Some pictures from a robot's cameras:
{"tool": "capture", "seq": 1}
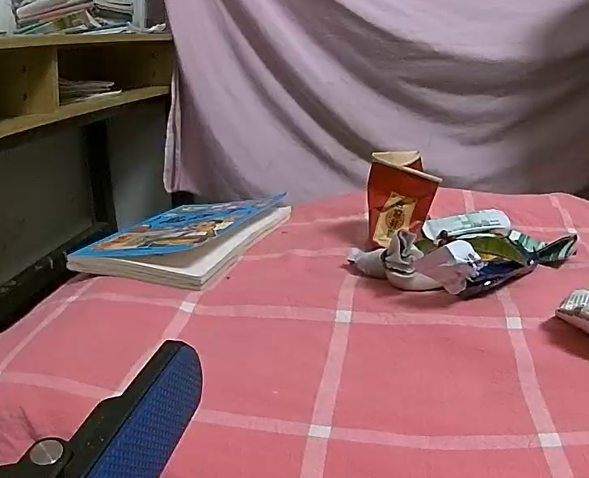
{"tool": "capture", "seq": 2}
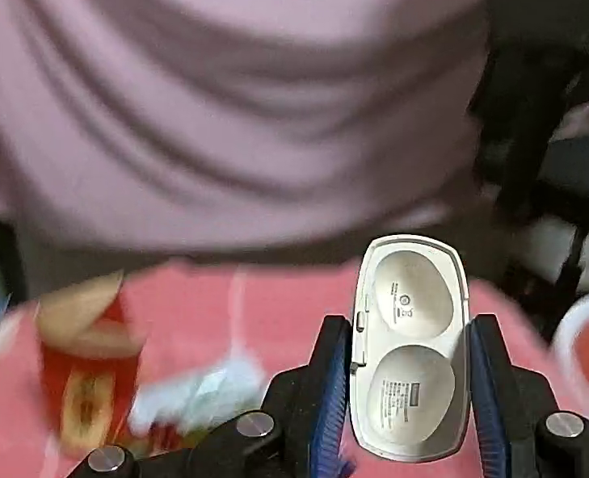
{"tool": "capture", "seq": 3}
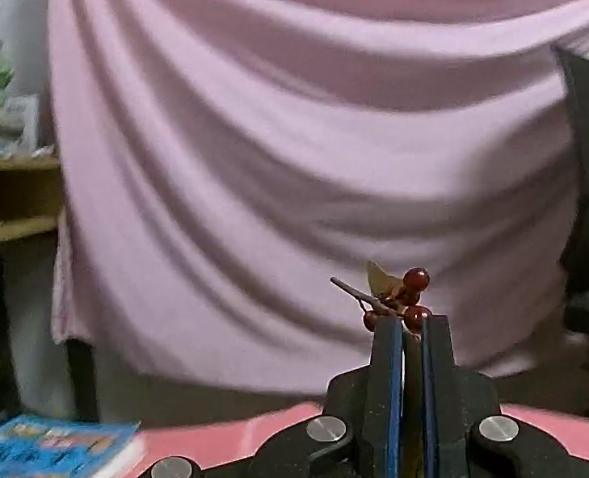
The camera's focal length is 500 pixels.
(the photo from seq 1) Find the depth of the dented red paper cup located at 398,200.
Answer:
15.4in
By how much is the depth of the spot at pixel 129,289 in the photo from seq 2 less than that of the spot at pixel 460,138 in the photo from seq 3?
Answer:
25.0in
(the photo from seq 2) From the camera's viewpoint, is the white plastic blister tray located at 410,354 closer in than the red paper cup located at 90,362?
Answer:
Yes
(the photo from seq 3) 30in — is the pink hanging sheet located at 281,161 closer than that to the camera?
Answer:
No
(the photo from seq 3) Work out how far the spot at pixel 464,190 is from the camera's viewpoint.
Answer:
40.3in
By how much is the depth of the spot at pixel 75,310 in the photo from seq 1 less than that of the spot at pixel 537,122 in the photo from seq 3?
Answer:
26.5in
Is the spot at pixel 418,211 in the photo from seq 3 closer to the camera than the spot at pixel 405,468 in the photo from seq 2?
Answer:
No
